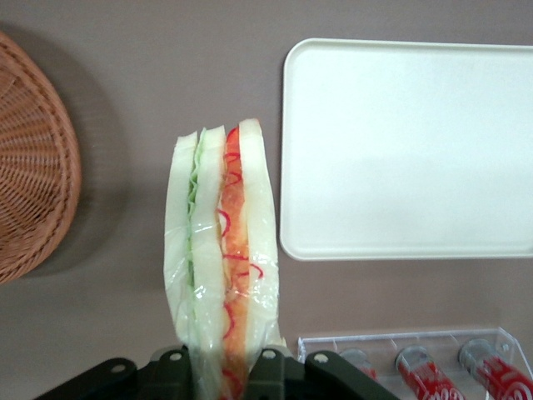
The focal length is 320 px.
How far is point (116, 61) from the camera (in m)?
0.36
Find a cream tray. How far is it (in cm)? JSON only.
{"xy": [408, 150], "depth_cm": 40.4}
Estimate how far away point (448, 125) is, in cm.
39.9
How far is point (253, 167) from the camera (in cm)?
15.3
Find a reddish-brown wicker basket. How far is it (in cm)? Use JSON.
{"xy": [29, 167], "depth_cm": 37.0}
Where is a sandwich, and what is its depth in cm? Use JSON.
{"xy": [221, 251], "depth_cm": 13.1}
